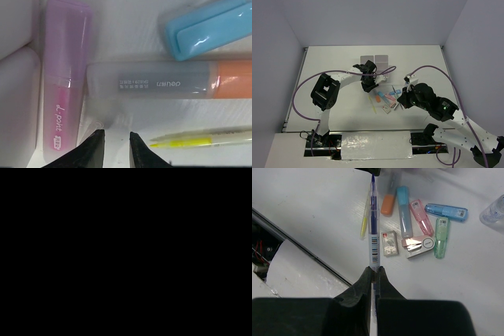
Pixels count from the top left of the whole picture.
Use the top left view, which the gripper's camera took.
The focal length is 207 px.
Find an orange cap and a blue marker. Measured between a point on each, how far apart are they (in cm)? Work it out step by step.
Orange cap: at (250, 79), depth ~ 11.9 cm
Blue marker: at (213, 24), depth ~ 10.4 cm
Offset across the image ~ 3.8 cm
Depth offset = 11.9 - 10.4 = 1.5 cm
Total distance = sqrt(offset across the image**2 + depth offset**2) = sqrt(3.8**2 + 1.5**2) = 4.1 cm
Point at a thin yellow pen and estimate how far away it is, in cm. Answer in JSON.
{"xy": [219, 137], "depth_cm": 15.4}
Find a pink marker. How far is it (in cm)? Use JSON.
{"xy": [64, 79], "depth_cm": 12.0}
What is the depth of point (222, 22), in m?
0.103
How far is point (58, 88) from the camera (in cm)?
12.3
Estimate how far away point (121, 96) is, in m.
0.130
